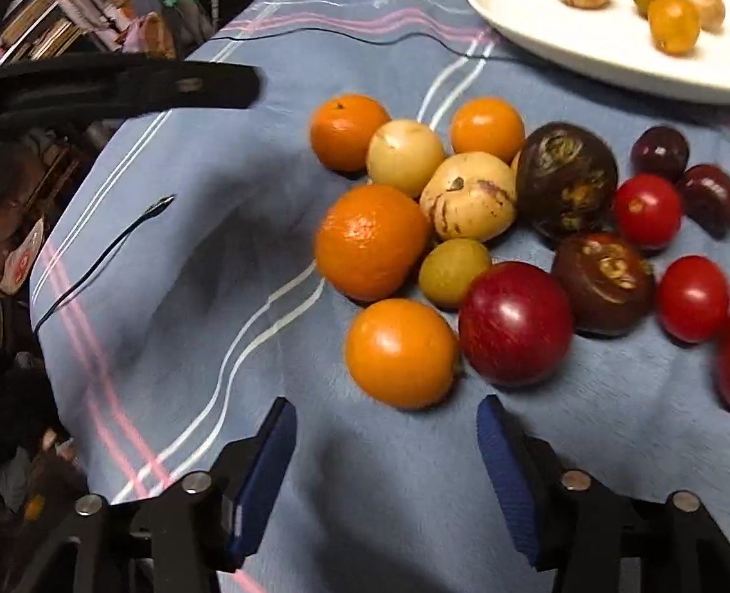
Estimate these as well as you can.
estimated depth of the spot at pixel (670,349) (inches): 4
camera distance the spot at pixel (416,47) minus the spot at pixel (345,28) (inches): -2
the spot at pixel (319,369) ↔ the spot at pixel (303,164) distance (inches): 5
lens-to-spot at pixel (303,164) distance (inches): 9
